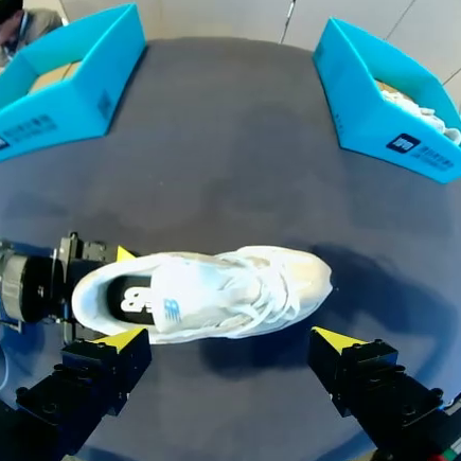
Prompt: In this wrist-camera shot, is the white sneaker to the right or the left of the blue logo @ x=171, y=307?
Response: right

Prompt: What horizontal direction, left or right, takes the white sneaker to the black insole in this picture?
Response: left

